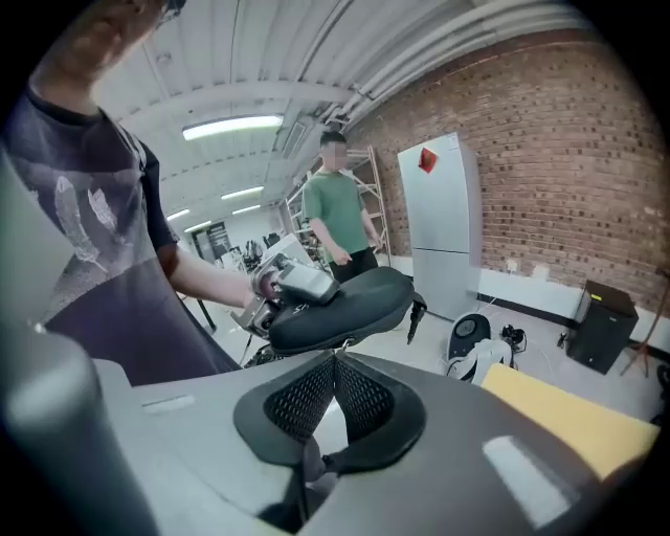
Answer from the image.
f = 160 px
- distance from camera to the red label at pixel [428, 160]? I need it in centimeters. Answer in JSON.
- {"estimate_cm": 93.7}
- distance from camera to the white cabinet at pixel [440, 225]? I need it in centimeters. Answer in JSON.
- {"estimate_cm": 108.4}
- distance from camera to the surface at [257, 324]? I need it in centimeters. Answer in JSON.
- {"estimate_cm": 18.9}
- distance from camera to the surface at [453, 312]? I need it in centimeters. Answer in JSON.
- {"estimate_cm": 121.7}
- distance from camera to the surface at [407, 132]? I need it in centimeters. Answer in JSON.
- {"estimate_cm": 143.0}
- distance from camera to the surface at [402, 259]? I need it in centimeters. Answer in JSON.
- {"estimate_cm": 230.1}
